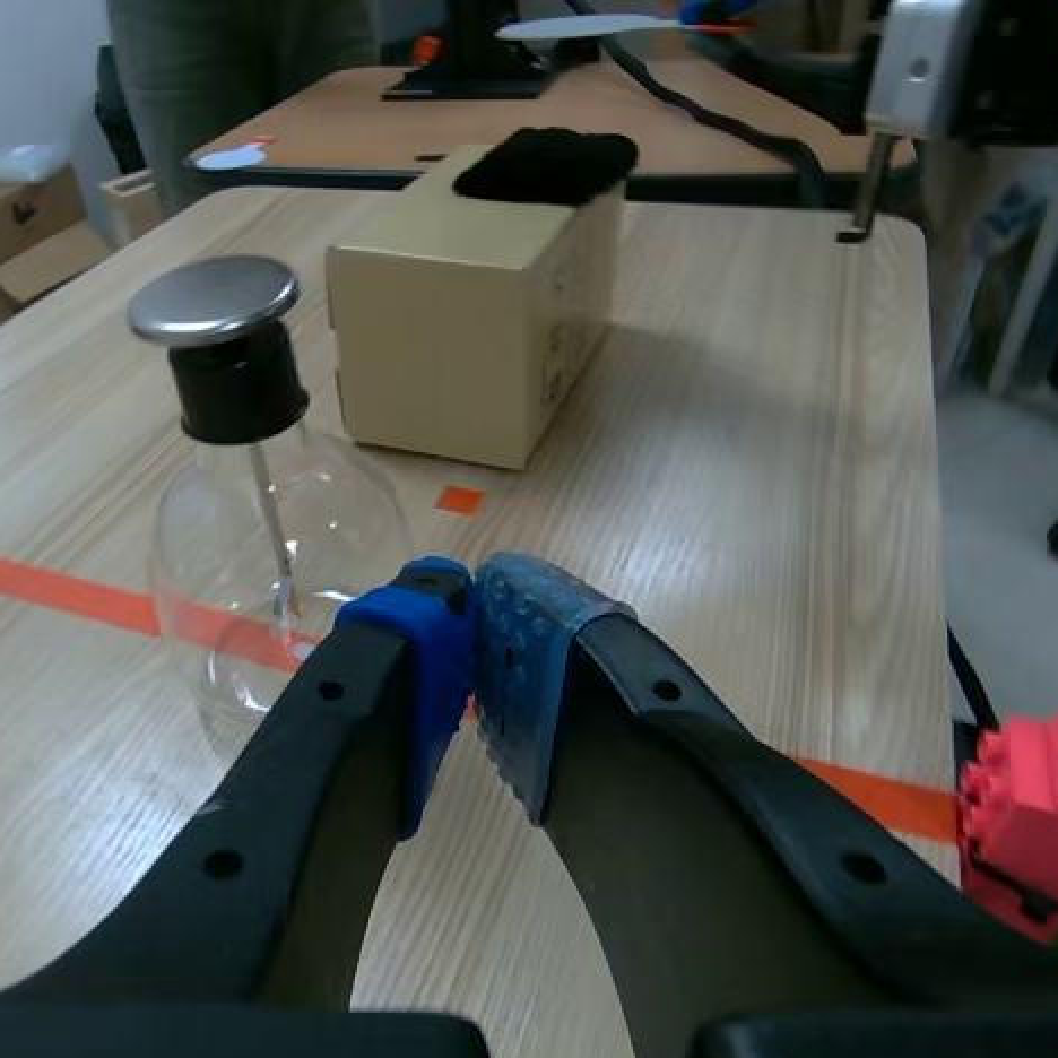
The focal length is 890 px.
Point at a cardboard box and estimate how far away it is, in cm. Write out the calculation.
Pixel: (469, 304)
Opposite edges: (438, 453), (484, 202)
Apparent size = √((484 − 438)² + (453 − 202)²) = 255 px
Actual size ≈ 12.3 cm
Distance from the camera = focal length × actual size / apparent size = 890 × 12.3 / 255 = 42.9 cm
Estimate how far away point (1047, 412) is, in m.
1.719
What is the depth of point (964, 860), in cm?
26.7
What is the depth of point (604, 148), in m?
0.464
